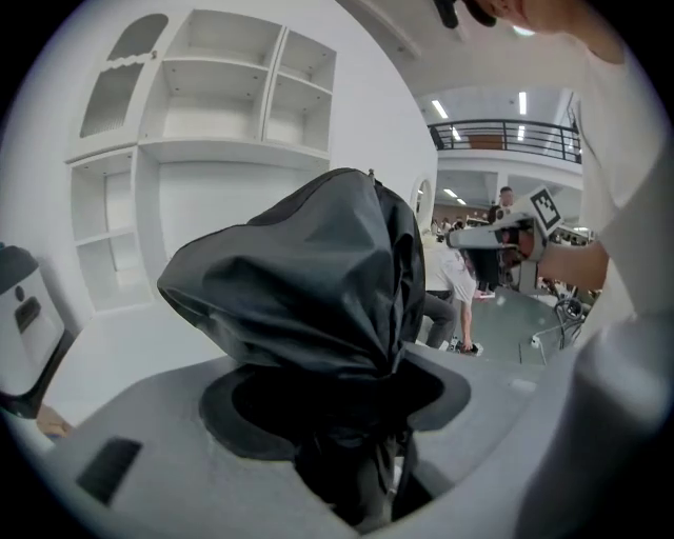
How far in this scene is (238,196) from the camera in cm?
62.5

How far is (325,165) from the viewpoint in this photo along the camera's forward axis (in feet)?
2.06

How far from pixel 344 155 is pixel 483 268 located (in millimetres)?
1031

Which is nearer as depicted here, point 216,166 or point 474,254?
point 474,254

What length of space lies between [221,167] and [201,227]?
0.912 feet

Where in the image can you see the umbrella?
[306, 275]

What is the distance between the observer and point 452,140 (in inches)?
120.61

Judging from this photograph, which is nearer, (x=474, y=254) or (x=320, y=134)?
(x=474, y=254)

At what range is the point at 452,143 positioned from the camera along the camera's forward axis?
309.3cm

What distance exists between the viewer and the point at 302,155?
1.804ft

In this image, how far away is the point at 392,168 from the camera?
125.3 centimetres

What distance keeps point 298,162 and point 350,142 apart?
0.51 metres

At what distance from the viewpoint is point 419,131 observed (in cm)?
138.7

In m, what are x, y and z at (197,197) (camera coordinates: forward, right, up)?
(0.514, -0.591, 0.294)

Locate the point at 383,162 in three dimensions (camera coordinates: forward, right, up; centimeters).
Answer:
(116.2, 39.5, 87.0)

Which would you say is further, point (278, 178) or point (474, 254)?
point (278, 178)

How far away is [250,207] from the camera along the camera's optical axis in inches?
26.57

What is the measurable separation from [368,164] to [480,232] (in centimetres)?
114.3
